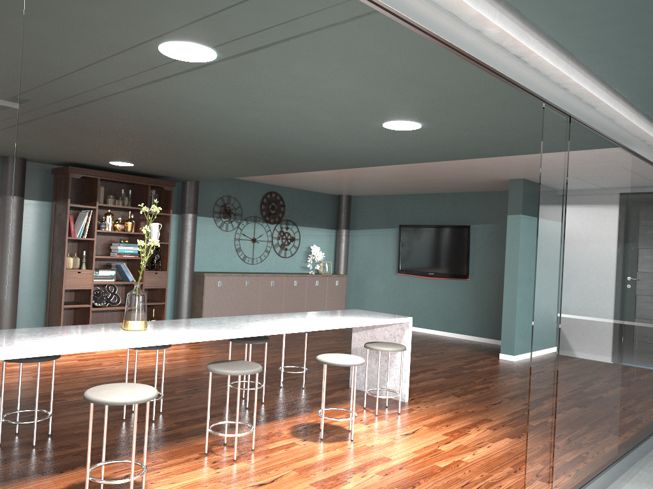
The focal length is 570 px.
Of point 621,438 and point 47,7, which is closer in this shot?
point 47,7

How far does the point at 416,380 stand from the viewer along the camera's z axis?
549 cm

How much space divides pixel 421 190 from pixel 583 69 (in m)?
6.32

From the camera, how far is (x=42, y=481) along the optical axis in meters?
2.78

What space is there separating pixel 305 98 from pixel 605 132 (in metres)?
1.57

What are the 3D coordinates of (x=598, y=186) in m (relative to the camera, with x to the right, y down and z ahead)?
(1.38, -0.30, 2.88)

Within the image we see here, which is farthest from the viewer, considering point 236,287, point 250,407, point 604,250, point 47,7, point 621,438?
point 236,287

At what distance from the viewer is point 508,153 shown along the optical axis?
4.33 meters

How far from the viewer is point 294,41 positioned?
2.26 m

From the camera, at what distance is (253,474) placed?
2996 millimetres

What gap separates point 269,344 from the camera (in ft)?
23.3

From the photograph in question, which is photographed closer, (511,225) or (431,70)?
(431,70)

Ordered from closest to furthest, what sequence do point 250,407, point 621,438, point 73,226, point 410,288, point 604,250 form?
point 604,250
point 621,438
point 250,407
point 73,226
point 410,288

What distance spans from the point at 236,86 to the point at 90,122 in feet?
5.45

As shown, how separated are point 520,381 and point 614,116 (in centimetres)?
354

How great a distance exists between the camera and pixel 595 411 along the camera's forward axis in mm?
2960

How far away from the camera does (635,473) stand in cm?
332

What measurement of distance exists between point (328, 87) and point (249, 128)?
123 centimetres

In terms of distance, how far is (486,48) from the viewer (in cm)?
194

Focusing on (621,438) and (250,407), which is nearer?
(621,438)

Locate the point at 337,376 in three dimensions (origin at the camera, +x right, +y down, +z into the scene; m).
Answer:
(0.10, 1.28, 5.46)

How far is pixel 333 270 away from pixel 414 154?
224 inches

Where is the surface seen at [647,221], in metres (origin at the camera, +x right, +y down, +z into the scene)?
(2.03, -0.14, 3.58)
